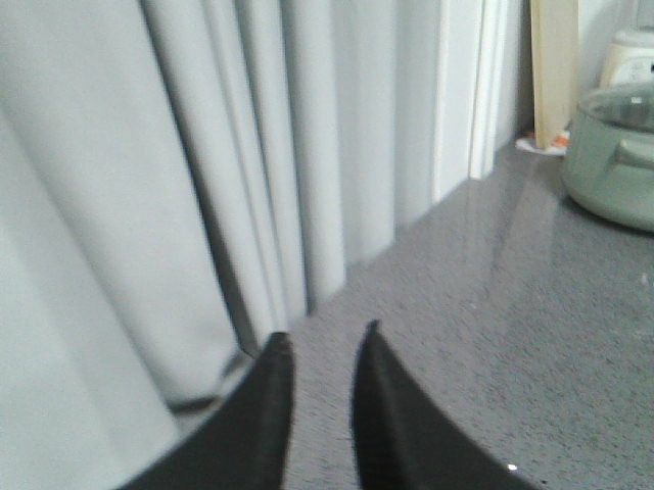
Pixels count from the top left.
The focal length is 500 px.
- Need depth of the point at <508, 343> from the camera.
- I'd say 19 in.
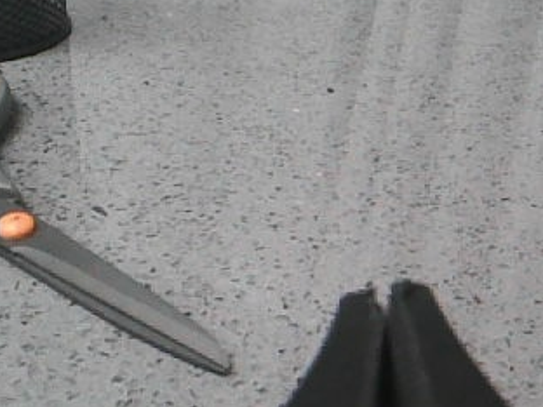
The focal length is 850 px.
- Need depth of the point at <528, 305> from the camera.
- I'd say 10 in.
